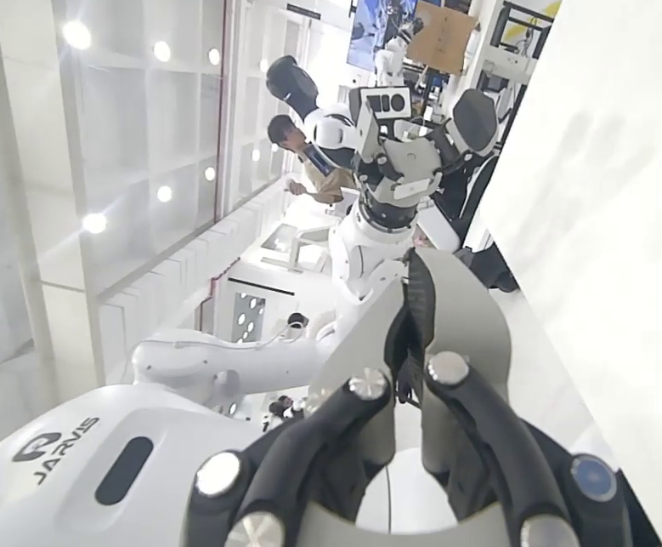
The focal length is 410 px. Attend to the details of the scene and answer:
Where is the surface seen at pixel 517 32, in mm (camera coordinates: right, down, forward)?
(1152, -1465, 2160)

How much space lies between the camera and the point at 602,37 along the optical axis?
14.50 inches

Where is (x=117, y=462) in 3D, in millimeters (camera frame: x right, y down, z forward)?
(-190, 177, 404)

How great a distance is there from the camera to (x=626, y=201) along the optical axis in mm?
267

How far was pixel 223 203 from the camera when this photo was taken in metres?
6.37

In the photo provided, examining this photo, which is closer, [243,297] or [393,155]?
[393,155]

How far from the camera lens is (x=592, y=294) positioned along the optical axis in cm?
28.2

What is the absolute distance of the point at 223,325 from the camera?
6.39 meters

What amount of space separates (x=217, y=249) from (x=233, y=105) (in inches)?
81.25

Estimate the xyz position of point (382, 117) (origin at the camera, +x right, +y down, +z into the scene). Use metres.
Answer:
(0.063, -0.166, 0.411)

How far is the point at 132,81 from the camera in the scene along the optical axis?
4673mm

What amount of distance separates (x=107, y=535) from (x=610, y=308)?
0.44 m

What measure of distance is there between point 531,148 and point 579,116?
0.13 m

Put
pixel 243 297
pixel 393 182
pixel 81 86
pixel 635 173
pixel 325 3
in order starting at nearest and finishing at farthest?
pixel 635 173 < pixel 393 182 < pixel 81 86 < pixel 325 3 < pixel 243 297

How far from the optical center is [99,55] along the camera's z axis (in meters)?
4.28

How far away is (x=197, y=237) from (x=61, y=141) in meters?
2.28

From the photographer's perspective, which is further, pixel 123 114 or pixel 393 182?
pixel 123 114

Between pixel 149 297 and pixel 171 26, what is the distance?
3179 mm

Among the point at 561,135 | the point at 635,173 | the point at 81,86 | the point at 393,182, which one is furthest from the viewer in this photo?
the point at 81,86

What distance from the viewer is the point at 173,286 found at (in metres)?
5.71

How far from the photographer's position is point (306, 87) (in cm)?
183.0

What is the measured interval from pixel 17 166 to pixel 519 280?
4717mm

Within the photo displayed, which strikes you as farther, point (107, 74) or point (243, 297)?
point (243, 297)
